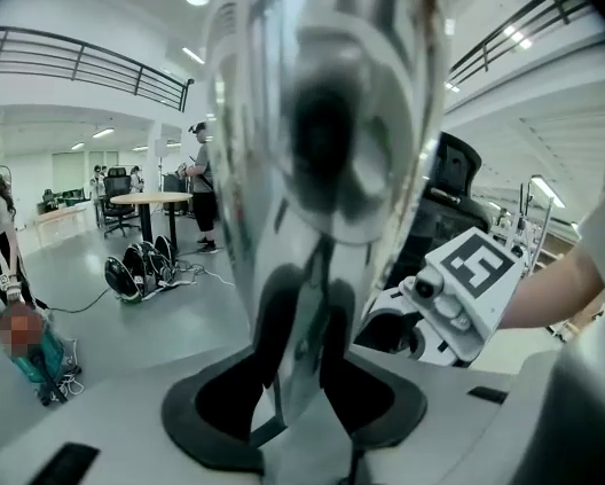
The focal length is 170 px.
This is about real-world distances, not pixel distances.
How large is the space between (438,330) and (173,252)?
2.00 metres

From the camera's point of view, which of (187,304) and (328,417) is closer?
(328,417)

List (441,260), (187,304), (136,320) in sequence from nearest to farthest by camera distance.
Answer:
(441,260)
(136,320)
(187,304)

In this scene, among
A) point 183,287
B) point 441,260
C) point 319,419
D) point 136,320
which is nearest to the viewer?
point 441,260

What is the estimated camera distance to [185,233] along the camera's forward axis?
110.33 inches

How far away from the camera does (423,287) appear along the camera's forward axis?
0.15 meters

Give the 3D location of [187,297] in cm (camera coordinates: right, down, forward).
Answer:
(-103.3, 48.1, 132.1)

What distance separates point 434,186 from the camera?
41.2 cm

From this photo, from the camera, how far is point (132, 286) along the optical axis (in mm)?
991

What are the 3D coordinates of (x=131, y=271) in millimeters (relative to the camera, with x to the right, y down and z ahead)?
(-1447, 213, 1076)

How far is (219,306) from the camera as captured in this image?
52.09 inches

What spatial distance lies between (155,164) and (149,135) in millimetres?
790

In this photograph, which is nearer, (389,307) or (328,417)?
(389,307)

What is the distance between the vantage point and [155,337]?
848 millimetres

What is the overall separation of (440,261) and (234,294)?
1656 millimetres

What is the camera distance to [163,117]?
10.771 feet

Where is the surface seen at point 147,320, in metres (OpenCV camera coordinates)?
(-1.171, 0.569, 0.947)

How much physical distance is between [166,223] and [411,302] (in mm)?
4523

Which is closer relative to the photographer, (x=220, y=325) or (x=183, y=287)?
(x=220, y=325)

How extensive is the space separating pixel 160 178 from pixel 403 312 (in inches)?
217.23

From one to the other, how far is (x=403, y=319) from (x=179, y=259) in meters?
2.42

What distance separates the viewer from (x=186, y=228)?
10.022 feet

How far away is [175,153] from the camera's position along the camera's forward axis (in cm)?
424.2
